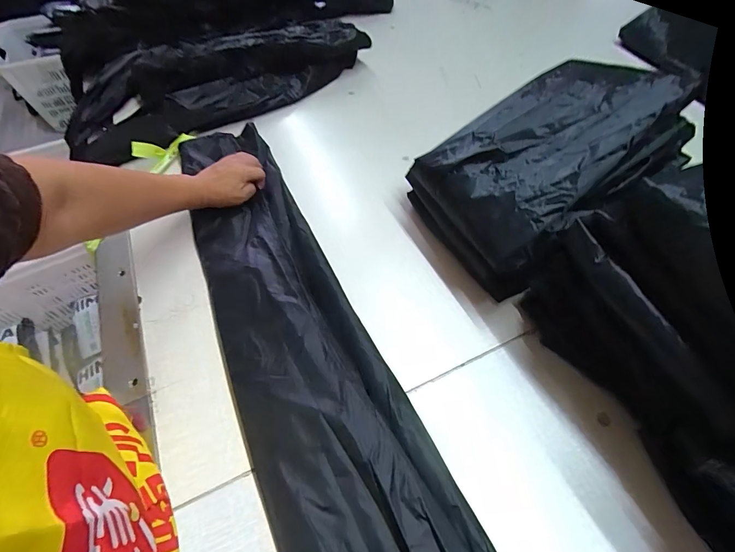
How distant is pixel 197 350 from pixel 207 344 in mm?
13

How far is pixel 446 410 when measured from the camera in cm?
40.3

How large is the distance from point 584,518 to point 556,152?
0.393 m

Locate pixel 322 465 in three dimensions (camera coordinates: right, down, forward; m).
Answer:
(-0.042, 0.177, 0.327)

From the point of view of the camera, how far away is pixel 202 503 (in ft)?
1.145

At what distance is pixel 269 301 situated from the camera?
0.425 metres

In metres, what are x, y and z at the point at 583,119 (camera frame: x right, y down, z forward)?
(0.261, -0.188, 0.421)

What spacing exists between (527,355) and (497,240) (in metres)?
0.146

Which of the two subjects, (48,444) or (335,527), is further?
(335,527)

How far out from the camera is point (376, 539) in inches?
11.93

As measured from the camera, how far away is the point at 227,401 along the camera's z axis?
1.320ft

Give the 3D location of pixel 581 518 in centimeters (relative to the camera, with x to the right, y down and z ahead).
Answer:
(20.9, 23.6, 34.0)

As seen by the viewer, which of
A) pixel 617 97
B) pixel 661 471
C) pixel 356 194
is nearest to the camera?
pixel 661 471

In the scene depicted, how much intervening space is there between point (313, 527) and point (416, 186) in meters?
0.437

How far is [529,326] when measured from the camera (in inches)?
17.76

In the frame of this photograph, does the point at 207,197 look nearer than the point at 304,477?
No

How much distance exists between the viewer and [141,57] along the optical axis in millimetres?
745

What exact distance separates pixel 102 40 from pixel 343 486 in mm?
1103

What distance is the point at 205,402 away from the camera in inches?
15.87

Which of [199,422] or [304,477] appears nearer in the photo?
[304,477]

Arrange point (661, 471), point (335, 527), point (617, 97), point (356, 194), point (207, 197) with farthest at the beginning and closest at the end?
point (356, 194), point (207, 197), point (617, 97), point (661, 471), point (335, 527)

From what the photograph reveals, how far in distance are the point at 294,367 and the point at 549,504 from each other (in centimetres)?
29.3

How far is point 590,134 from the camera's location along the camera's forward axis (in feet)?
1.343
